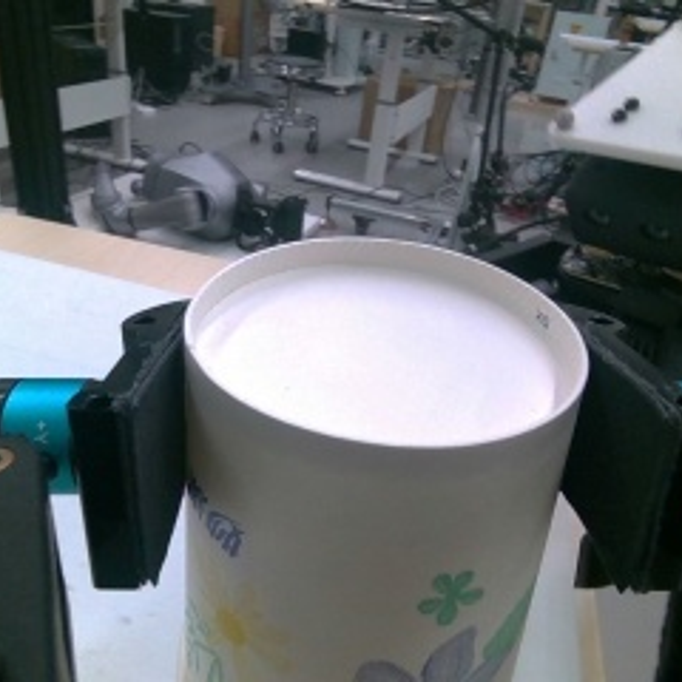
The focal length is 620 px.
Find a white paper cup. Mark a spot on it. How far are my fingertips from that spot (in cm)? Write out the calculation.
Where the fingertips would meet: pixel (362, 381), depth ≈ 11.4 cm
White paper cup: pixel (387, 362), depth ≈ 8.6 cm
Forward = object depth − fingertip depth = 8.6 − 11.4 = -2.8 cm
Right of the fingertips ≈ 0.1 cm
Down from the fingertips ≈ -0.4 cm
Straight-line distance = √(forward² + right² + down²) = √((-2.8)² + 0.1² + (-0.4)²) = 2.8 cm
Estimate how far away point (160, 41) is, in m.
3.604
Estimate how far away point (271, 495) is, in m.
0.072
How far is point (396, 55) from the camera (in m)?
2.378
